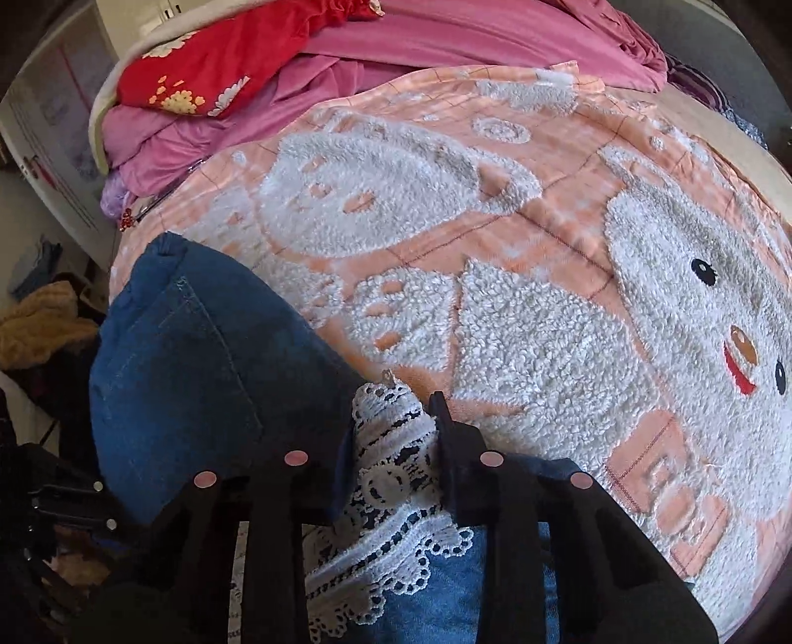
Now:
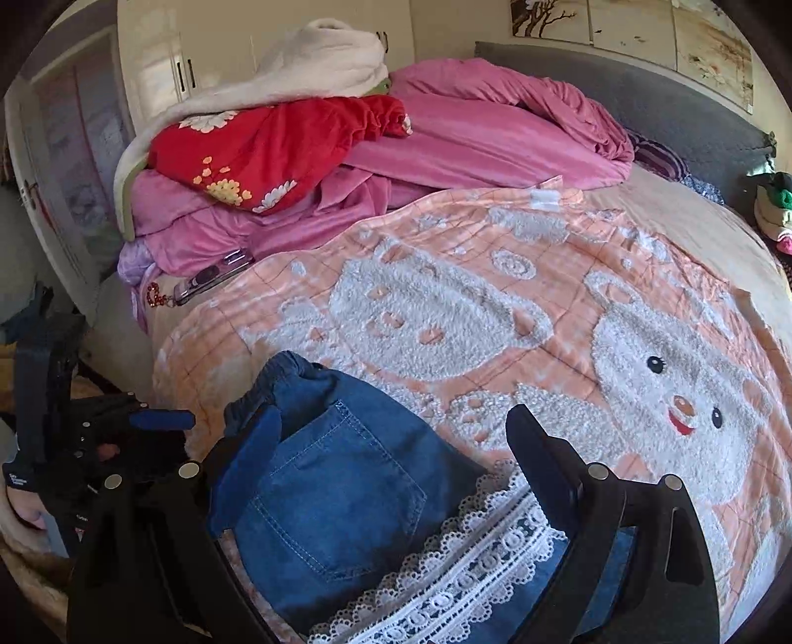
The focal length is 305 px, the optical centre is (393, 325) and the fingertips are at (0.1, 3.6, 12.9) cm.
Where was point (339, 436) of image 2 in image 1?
[177, 323]
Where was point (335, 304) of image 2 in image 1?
[267, 186]
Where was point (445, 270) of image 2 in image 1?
[396, 130]
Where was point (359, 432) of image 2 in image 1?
[199, 318]
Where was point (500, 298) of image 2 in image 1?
[463, 152]
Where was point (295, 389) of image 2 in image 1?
[149, 270]
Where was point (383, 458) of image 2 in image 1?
[219, 358]
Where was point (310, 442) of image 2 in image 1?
[149, 332]
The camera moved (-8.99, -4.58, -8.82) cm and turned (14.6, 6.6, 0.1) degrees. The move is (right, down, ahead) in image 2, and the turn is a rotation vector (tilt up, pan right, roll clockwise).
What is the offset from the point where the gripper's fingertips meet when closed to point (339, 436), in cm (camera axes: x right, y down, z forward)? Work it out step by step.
In image 1: (177, 323)
Lens distortion: too large to triangulate
Estimated depth ~ 20.0 cm
Right of the camera ~ -3.7 cm
Down from the camera ~ 7.7 cm
From the fingertips = (right, down, depth) - fingertips = (-3.7, 7.7, 20.0) - (0.1, 3.6, 12.9) = (-3.8, 4.1, 7.1) cm
If I closed now, would that point be between the fingertips? no
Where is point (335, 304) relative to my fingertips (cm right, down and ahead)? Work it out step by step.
In image 1: (267, 186)
Lens distortion: too large to triangulate
Estimated depth ~ 36.5 cm
Right of the camera = (x - centre x) * depth / focal length = (335 - 393) * 36.5 / 305 = -6.9 cm
Down from the camera = (y - centre y) * depth / focal length = (304 - 325) * 36.5 / 305 = -2.5 cm
From the fingertips = (right, down, depth) - fingertips = (-6.9, -2.5, 36.5) - (0.1, 3.6, 12.9) = (-7.0, -6.1, 23.6) cm
If I closed now, would that point be between the fingertips? no
